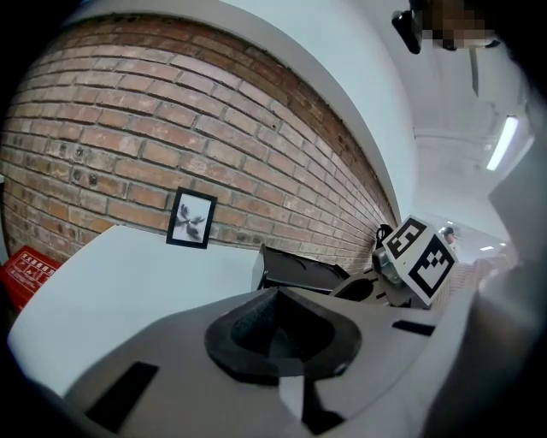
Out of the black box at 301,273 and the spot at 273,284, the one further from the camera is the black box at 301,273.
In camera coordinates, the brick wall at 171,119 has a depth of 24 cm.
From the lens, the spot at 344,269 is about 97 cm away.
